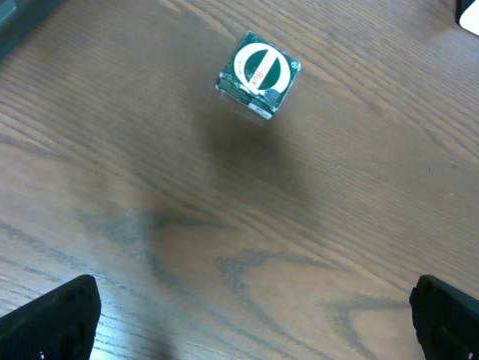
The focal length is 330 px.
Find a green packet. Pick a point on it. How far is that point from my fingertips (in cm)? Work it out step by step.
Where the fingertips would meet: pixel (249, 295), depth ≈ 9.5 cm
Green packet: pixel (257, 74), depth ≈ 30.5 cm
Ahead = object depth - fingertip depth = 30.5 - 9.5 = 21.0 cm
Right of the fingertips ≈ 0.6 cm
Down from the fingertips ≈ -13.4 cm
Straight-line distance = √(ahead² + right² + down²) = √(21.0² + 0.6² + (-13.4)²) = 24.9 cm
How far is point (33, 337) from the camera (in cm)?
7.1
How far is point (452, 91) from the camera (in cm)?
41.4
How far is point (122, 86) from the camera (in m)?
0.288
